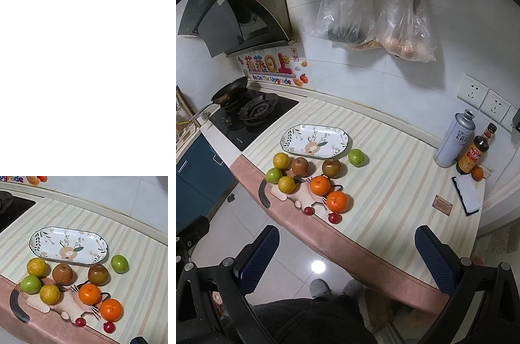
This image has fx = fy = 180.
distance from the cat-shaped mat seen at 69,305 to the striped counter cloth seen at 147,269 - 12.4 inches
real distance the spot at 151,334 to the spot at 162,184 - 20.0 inches
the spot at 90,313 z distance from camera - 19.4 inches
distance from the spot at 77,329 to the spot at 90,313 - 2.5 inches
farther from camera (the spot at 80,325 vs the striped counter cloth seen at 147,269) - the striped counter cloth seen at 147,269
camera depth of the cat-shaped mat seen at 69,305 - 19.7 inches
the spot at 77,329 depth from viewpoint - 18.0 inches
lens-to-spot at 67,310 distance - 19.3 inches
